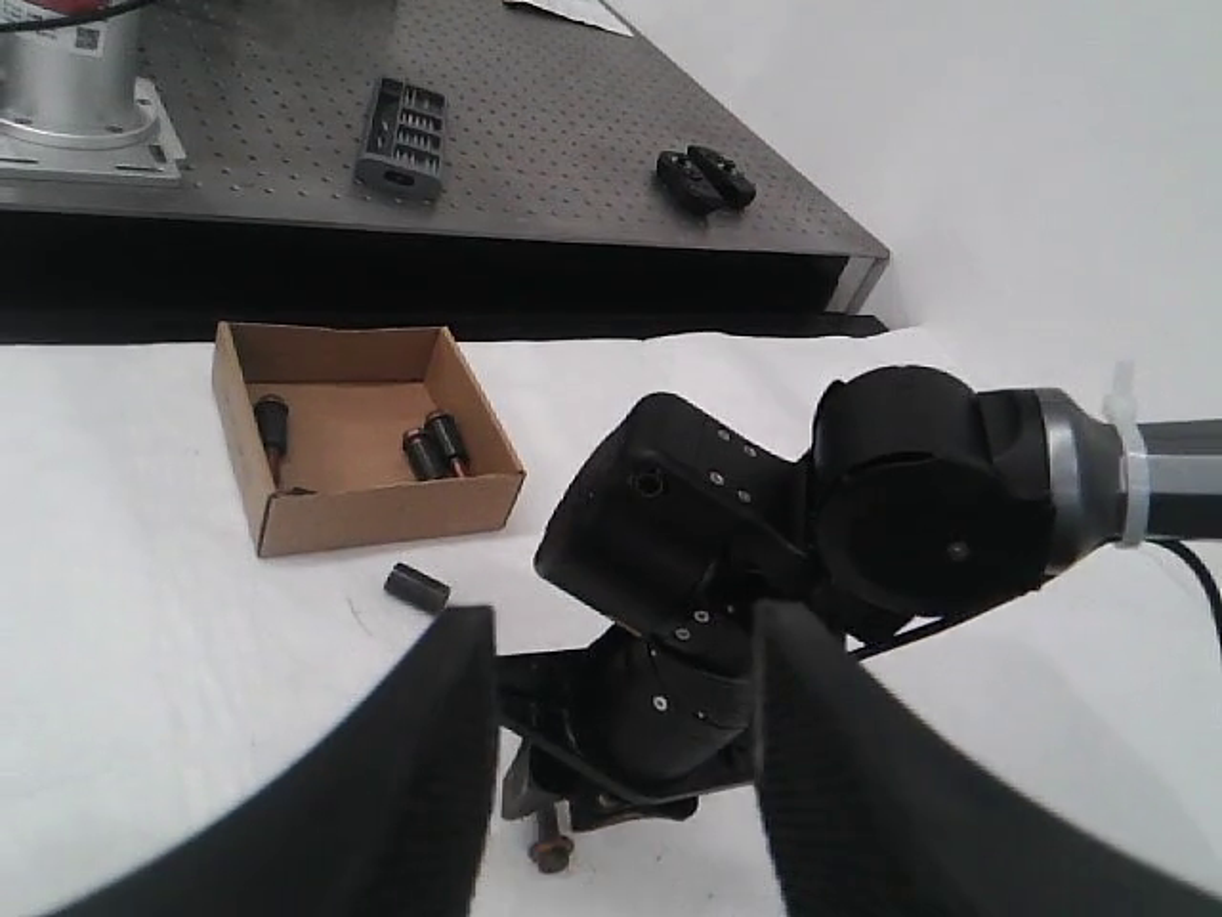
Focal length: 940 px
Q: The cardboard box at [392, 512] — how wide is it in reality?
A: 0.157 m
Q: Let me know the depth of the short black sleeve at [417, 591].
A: 0.522 m
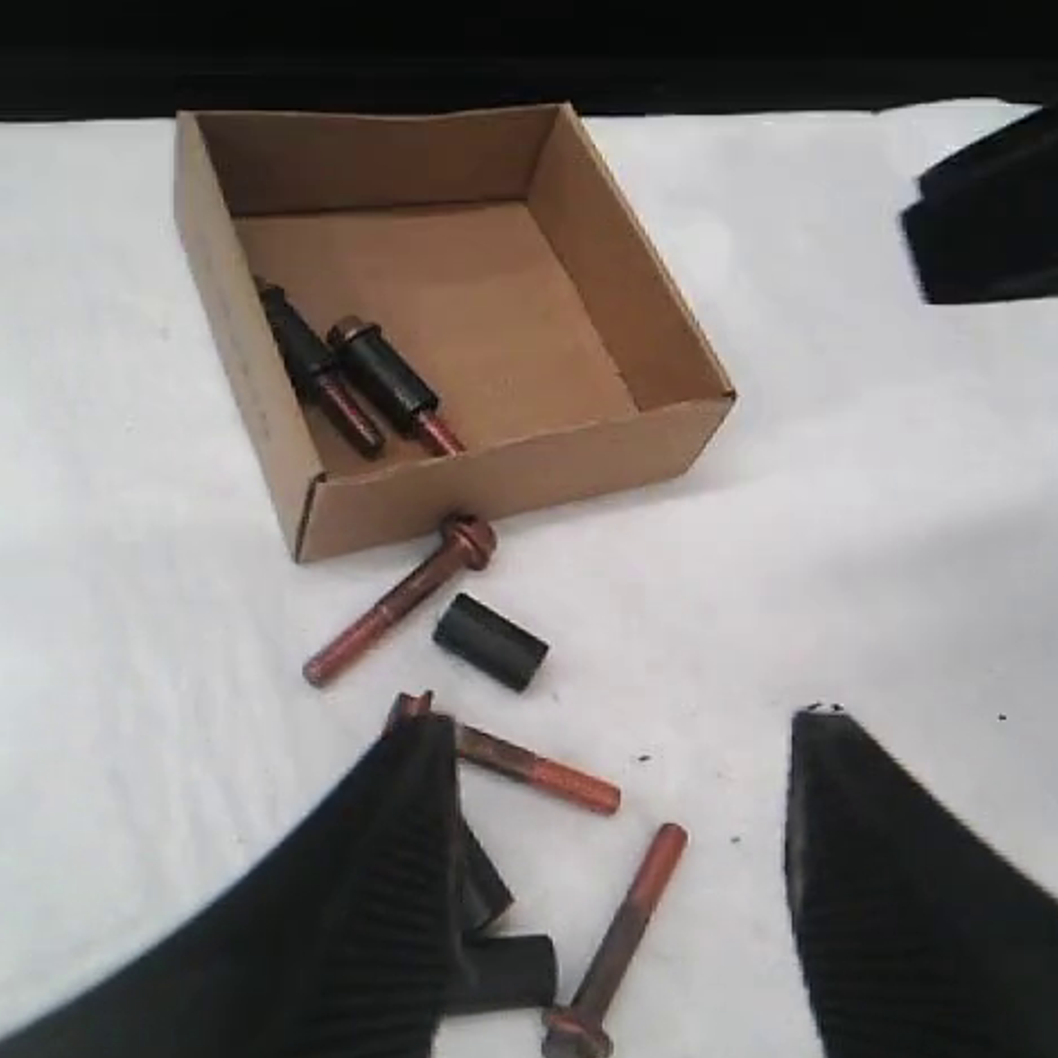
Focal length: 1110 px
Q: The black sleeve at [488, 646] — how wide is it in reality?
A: 0.017 m
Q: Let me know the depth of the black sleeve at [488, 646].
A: 0.342 m
